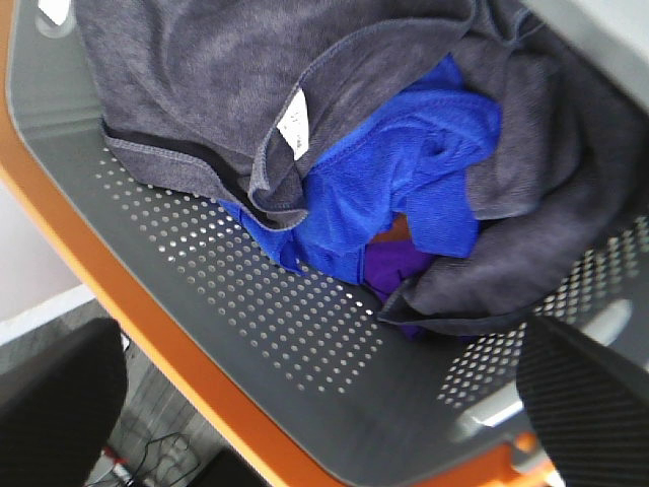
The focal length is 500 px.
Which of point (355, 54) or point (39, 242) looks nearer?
point (355, 54)

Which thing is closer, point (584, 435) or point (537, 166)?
point (584, 435)

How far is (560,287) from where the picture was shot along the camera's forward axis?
0.297 meters

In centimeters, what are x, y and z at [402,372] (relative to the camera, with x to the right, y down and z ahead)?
(5.7, 10.8, 35.9)

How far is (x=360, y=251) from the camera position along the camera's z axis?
0.385m

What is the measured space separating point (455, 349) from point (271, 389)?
135 mm

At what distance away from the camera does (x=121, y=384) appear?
0.118m

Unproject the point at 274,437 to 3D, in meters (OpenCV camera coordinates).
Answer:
(-0.028, 0.125, 0.290)

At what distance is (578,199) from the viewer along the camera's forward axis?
27.2 centimetres

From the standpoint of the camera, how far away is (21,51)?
0.330m

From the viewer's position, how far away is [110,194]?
1.183 ft

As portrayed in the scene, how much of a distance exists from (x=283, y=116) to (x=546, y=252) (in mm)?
166

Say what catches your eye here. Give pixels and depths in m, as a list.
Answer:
- towel (202, 81): 0.334 m
- basket (233, 293): 0.355 m
- small white label (294, 127): 0.276 m
- purple cloth (395, 268): 0.387 m
- blue cloth (406, 174): 0.322 m

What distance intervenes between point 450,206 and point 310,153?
96 millimetres

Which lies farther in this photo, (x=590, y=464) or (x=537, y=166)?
(x=537, y=166)

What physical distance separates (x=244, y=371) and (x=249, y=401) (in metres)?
0.021

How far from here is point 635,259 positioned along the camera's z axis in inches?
10.21

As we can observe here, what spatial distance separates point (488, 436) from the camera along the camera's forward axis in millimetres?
245
